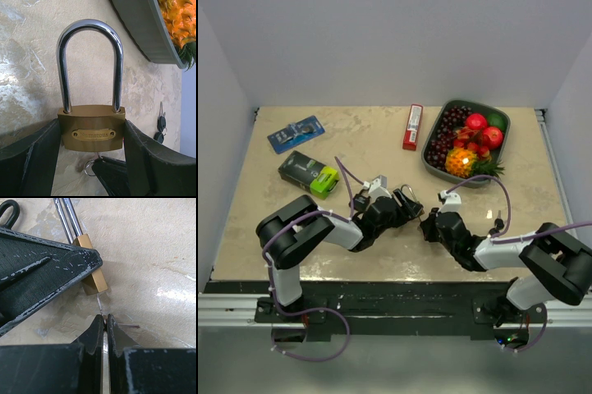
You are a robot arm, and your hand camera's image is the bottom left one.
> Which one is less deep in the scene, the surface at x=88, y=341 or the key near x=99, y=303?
the surface at x=88, y=341
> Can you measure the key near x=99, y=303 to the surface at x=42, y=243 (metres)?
~0.09 m
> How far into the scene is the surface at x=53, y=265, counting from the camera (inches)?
~4 in
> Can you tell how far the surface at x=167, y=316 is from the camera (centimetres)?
~14 cm
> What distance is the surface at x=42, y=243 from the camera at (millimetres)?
~104 mm
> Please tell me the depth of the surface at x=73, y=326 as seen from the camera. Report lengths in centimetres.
~18 cm
